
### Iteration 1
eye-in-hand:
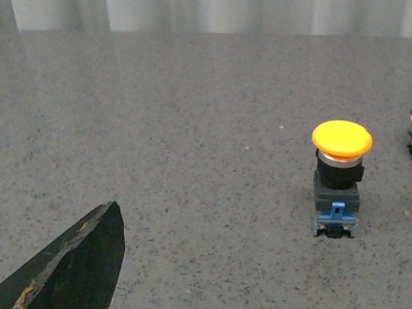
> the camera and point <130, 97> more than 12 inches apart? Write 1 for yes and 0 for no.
1
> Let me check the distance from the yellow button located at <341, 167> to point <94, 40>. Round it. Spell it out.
twenty inches
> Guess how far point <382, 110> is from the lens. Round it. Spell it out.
eighteen inches

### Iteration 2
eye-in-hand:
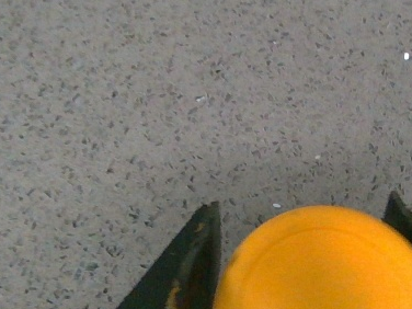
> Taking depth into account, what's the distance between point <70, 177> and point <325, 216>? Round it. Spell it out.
five inches
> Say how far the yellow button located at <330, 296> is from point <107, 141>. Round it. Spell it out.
five inches
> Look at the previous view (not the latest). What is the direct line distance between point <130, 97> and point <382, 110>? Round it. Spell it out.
eleven inches

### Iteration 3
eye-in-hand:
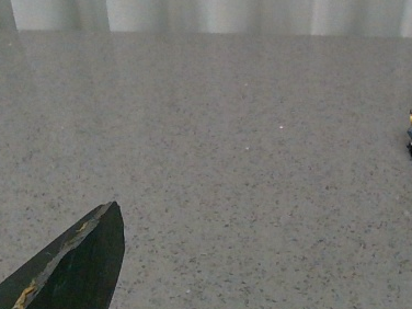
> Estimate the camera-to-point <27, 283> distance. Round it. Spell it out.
three inches
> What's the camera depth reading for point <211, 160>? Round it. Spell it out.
fifteen inches
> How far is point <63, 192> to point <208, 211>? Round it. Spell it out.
five inches
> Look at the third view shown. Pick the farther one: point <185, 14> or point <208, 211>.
point <185, 14>
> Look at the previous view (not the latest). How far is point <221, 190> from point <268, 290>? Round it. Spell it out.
four inches
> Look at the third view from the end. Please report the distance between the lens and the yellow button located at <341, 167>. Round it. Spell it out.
eleven inches
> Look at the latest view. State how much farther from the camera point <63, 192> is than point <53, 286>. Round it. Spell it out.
eleven inches
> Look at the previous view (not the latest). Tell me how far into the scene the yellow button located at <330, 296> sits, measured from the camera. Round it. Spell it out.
three inches
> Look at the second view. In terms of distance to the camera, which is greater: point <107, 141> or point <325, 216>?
point <107, 141>
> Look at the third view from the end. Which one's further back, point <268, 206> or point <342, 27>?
point <342, 27>
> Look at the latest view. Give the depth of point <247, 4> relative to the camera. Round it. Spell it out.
twenty-six inches
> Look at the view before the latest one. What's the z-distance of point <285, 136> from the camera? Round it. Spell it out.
seven inches
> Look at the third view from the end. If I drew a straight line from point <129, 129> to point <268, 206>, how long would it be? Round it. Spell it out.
seven inches
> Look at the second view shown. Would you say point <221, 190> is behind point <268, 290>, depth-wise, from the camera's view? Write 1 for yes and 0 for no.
1
